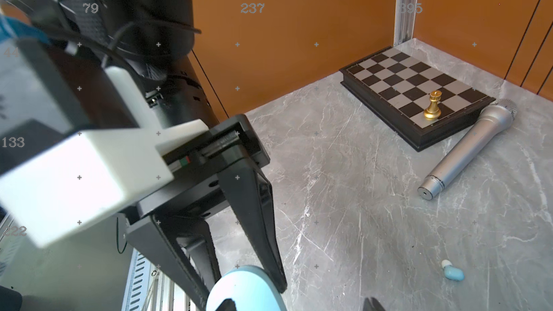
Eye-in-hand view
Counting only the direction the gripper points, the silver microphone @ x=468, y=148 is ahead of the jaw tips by 29.1cm.
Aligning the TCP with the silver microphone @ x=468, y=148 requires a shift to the right.
